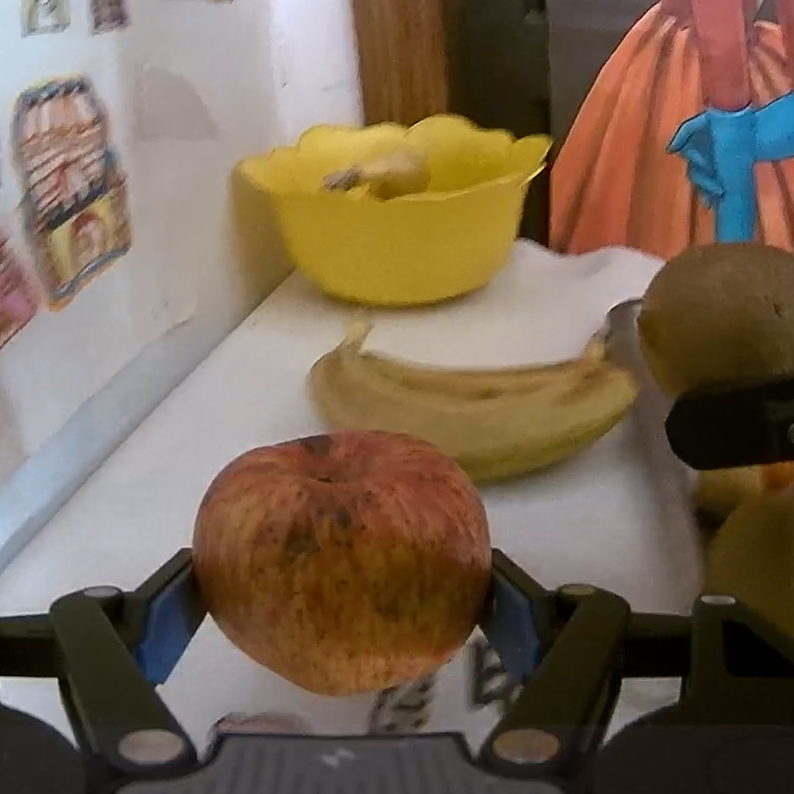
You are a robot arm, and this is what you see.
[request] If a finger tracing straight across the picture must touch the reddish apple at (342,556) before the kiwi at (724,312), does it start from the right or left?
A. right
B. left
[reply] B
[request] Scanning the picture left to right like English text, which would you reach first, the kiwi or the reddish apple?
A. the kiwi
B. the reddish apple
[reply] B
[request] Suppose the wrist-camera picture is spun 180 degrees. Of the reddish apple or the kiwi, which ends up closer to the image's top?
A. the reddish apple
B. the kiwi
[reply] A
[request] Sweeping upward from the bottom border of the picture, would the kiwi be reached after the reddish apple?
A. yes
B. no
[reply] A
